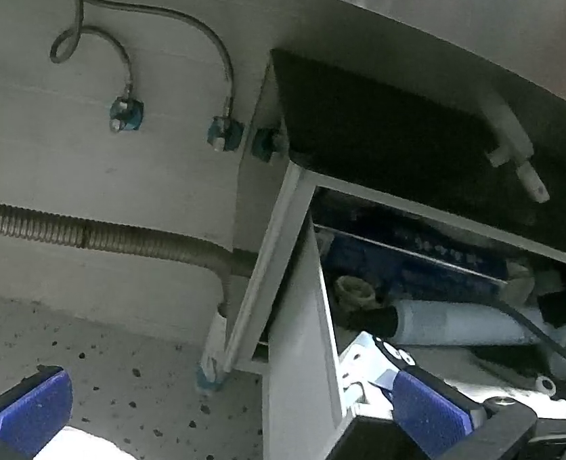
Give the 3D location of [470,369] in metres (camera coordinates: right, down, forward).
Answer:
(0.171, 0.123, 0.419)

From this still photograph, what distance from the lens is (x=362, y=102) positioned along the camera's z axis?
543mm

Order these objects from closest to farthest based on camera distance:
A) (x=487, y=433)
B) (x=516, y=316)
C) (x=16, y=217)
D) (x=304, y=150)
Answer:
(x=487, y=433) < (x=304, y=150) < (x=516, y=316) < (x=16, y=217)

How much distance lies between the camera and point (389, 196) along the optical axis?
34.1cm

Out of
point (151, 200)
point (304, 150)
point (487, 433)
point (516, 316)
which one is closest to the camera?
point (487, 433)

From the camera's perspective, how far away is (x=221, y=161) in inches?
31.02

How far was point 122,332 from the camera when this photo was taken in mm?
950

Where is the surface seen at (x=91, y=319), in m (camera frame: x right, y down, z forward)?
(-0.381, 0.178, 0.943)

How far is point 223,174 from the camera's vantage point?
0.798 m

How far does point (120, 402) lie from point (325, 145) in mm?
653

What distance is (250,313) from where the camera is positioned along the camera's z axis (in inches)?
15.05

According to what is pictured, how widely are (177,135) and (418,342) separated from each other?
19.99 inches

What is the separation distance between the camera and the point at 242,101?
744 millimetres

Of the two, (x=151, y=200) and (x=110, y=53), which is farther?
(x=151, y=200)

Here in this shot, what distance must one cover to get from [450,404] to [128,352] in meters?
0.891

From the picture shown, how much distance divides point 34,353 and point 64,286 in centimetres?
14.6

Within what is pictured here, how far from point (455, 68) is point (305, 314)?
58.8 cm

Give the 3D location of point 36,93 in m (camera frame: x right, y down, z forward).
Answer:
(-0.382, -0.219, 0.701)

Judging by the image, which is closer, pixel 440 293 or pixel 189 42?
pixel 440 293

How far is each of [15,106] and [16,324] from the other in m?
0.424

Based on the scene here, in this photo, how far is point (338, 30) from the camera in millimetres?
704

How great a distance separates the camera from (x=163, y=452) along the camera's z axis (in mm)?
749
